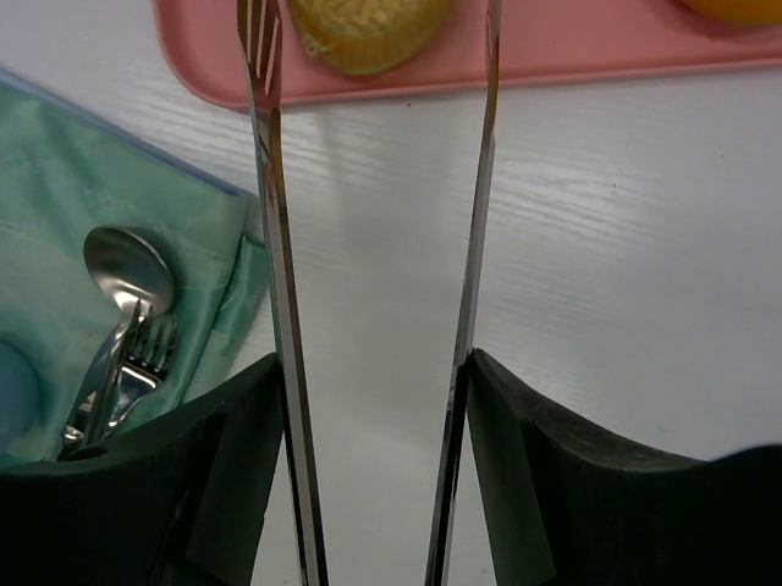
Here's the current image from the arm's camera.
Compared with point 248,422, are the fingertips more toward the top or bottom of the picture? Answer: Top
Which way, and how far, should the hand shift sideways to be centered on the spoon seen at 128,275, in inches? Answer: Left 4.7in
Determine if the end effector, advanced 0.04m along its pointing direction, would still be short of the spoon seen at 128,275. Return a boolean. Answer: True
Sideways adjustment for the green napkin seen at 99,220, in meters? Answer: Left 0.137m
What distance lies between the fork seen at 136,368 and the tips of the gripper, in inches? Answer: Approx. 6.4in
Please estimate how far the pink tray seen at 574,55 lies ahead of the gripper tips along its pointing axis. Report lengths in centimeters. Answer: Approx. 13.8cm
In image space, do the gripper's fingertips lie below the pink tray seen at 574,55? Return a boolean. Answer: True
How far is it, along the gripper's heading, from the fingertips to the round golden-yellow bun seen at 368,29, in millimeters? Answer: Approx. 115mm
